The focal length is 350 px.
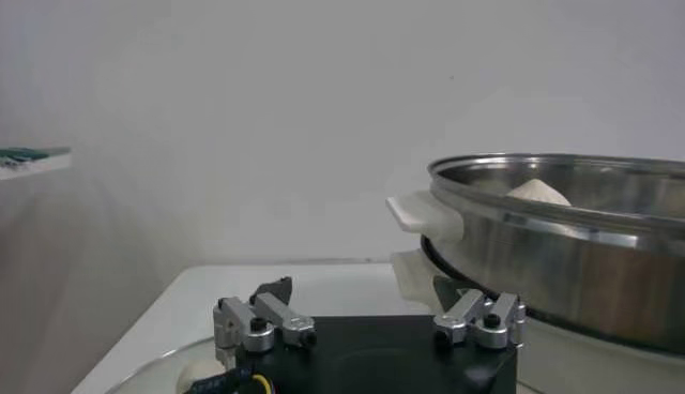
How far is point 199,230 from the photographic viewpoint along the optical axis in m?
0.63

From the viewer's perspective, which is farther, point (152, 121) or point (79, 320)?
point (79, 320)

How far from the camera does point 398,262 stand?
1.107 feet

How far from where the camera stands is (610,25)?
21.78 inches

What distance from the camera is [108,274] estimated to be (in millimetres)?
644

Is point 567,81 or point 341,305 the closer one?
point 341,305

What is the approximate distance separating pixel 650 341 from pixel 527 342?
62mm

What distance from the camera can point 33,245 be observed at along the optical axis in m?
0.62

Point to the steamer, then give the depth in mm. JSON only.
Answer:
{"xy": [578, 257], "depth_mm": 192}

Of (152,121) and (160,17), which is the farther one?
(152,121)

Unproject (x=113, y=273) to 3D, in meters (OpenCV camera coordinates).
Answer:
(-0.429, 0.135, 0.644)

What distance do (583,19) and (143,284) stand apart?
87.9cm

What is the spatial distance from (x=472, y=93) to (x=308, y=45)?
276 mm

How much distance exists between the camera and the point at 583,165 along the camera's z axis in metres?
0.40

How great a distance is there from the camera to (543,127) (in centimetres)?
59.3

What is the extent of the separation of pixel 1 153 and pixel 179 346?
308 mm

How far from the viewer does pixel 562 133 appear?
596 millimetres

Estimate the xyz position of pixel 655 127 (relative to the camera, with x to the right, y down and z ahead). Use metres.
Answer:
(0.535, -0.125, 0.601)
